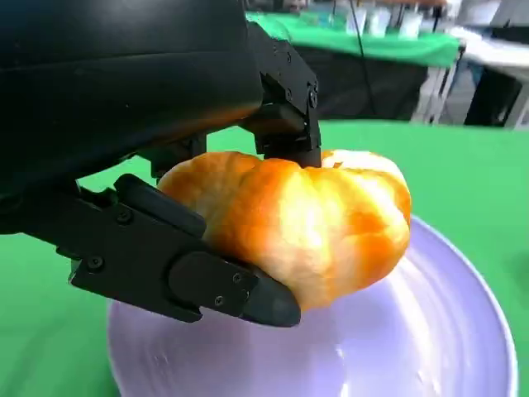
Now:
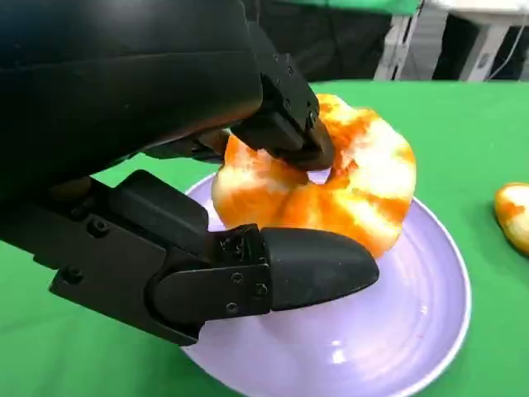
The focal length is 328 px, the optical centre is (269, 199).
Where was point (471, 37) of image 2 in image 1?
[513, 92]
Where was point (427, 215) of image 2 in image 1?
[457, 256]
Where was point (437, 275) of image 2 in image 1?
[469, 331]
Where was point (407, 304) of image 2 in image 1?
[426, 365]
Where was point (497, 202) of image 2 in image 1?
out of view
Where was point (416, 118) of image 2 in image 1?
[449, 159]
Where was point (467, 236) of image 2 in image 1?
[509, 288]
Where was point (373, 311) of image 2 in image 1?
[381, 368]
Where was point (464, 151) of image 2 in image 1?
[504, 195]
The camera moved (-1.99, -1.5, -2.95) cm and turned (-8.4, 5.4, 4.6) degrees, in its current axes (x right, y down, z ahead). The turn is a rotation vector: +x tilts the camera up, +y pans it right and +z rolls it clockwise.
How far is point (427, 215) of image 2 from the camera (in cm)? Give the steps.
In image 1: (457, 256)
Lens distortion: small
Without the rotation = (457, 256) rotated by (8.4, -5.4, -4.6) degrees = (418, 193)
Disparity in y = 193 - 215 = -22 px
Pixels from centre = 193 - 199 = -6 px
Depth = (focal length × move down - pixels from centre × move ahead) / disparity = (328 × (-1.5) - (-6) × (-2.95)) / (-22) = (-492 - 17.7) / (-22) = -509.7 / (-22) = 23.2 cm
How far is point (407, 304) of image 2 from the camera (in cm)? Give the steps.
In image 1: (426, 365)
Lens distortion: small
Without the rotation = (426, 365) rotated by (8.4, -5.4, -4.6) degrees = (392, 293)
Disparity in x = 392 - 407 = -15 px
Pixels from centre = 392 - 269 = 123 px
Depth = (focal length × move right - pixels from centre × move ahead) / disparity = (328 × (-1.99) - 123 × (-2.95)) / (-15) = (-652.72 - (-362.85)) / (-15) = -289.87 / (-15) = 19.3 cm
